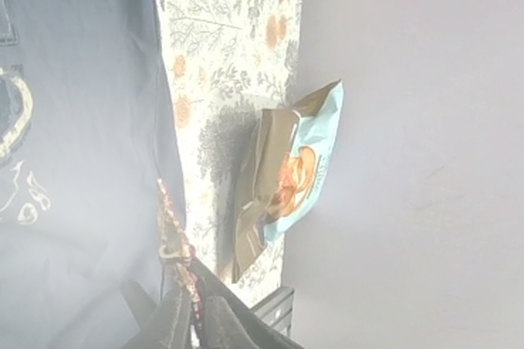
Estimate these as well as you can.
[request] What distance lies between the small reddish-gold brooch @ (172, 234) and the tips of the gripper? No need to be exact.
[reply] 2 cm
